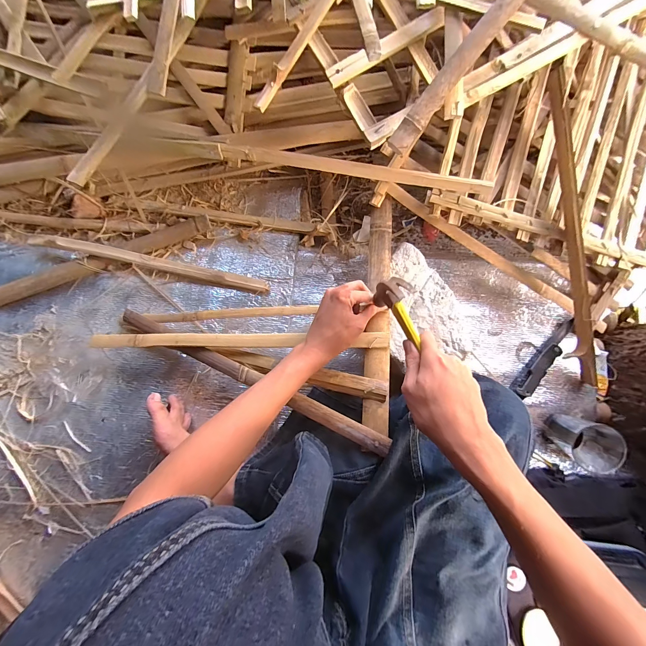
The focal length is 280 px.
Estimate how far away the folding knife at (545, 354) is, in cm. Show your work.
Edges: (572, 318), (516, 395)
Physical size across the view ≈ 17.1 cm
Apparent size = √((572 − 516)² + (395 − 318)²) = 95 px
Distance from the camera = focal length × physical size ÷ apparent size = 280 × 17.1 ÷ 95 = 50.4 cm
